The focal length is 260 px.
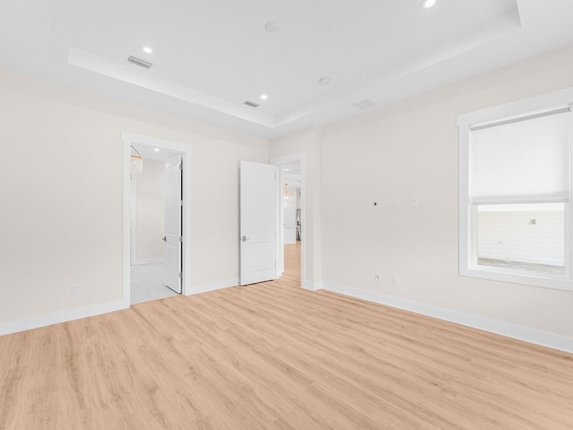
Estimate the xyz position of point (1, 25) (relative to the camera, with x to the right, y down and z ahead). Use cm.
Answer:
(-251, -167, 237)

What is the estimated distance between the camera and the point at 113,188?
12.3ft

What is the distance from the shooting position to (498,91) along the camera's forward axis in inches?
116

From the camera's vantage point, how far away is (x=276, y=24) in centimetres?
252

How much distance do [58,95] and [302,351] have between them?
13.9ft

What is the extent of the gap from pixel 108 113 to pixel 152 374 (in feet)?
11.2

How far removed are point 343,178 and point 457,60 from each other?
2.18 meters

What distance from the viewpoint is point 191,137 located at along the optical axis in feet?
15.0

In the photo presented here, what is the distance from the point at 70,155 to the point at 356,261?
432 centimetres

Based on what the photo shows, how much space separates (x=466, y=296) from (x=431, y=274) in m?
0.45

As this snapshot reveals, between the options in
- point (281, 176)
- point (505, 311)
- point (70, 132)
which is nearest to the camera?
point (505, 311)

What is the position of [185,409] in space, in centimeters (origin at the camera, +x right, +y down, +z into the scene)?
(-69, 133, 181)

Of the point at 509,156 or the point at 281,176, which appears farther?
the point at 281,176

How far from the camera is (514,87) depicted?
286 cm

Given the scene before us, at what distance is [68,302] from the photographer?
11.2 feet

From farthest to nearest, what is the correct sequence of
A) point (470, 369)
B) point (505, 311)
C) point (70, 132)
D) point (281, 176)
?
point (281, 176) → point (70, 132) → point (505, 311) → point (470, 369)

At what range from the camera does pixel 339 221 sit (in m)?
4.59

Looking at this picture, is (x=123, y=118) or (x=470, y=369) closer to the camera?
(x=470, y=369)

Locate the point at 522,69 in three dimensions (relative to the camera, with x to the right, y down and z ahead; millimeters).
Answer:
(2554, -1571, 2806)

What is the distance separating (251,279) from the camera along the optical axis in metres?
5.19

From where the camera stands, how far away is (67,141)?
342 cm

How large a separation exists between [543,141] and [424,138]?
47.2 inches

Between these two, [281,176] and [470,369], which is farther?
[281,176]
